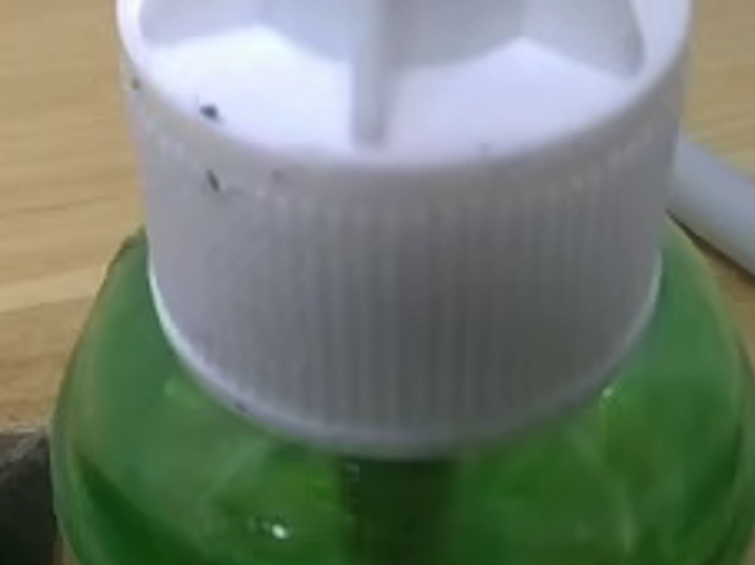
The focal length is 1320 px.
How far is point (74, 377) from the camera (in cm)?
7.7
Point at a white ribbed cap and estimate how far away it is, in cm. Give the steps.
Pixel: (364, 240)
Endpoints: (121, 6), (686, 6)
Size in pixels = 686 - 121 = 565 px
True size ≈ 2.6 cm
Depth = focal length × true size / size in pixels = 1320 × 2.6 / 565 = 6.1 cm
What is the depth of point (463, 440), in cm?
6.2
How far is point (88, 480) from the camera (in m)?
0.073
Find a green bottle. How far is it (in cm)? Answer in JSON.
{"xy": [407, 453], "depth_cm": 6.3}
